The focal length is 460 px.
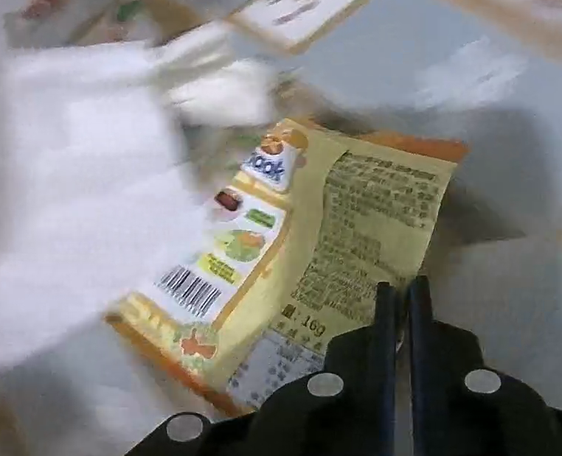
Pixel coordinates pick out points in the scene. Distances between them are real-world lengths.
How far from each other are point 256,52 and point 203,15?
0.064 meters

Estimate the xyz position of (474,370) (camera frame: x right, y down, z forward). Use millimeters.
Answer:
(35, 28, 77)

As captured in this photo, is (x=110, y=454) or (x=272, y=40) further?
(x=272, y=40)

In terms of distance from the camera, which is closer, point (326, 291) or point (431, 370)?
point (431, 370)

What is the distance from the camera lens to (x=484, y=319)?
12.4cm

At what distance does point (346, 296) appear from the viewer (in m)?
0.137

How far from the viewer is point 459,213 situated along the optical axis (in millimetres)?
142

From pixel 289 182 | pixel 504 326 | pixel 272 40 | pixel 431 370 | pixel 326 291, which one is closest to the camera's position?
pixel 431 370

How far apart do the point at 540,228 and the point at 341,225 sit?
0.213 feet

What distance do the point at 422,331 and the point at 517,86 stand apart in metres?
0.119

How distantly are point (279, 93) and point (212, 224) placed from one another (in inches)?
2.67

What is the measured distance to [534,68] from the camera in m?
0.158

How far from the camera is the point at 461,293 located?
0.425 ft

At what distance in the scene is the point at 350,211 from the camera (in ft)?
0.464

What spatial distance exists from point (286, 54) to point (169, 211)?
0.303 feet

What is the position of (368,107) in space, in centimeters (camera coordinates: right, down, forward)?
(3.5, -4.9, 17.7)

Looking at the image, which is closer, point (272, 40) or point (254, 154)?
point (254, 154)

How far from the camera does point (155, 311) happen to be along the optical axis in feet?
0.546

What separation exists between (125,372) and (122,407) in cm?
1.4

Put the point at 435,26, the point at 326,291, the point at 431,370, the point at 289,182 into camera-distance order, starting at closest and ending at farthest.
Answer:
the point at 431,370 < the point at 326,291 < the point at 289,182 < the point at 435,26

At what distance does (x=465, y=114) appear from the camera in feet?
0.523

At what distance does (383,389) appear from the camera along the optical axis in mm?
81

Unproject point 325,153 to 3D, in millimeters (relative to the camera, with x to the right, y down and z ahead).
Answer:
(15, -26, 156)
